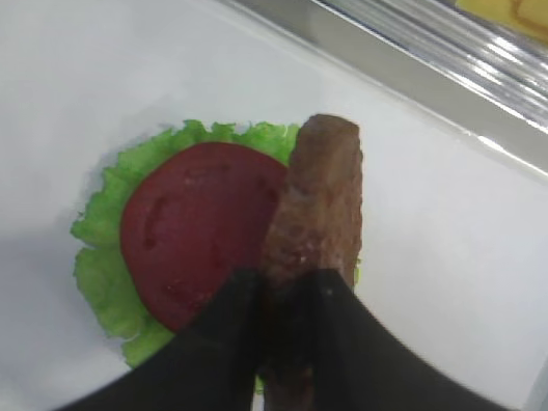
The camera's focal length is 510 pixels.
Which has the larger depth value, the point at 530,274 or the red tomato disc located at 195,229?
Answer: point at 530,274
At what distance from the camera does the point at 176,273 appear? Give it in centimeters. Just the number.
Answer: 21.0
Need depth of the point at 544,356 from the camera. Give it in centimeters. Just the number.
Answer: 25.3
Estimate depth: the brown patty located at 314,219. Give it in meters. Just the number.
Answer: 0.117
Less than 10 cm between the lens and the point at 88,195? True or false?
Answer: False
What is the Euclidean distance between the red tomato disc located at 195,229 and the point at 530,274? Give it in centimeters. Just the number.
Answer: 16.7
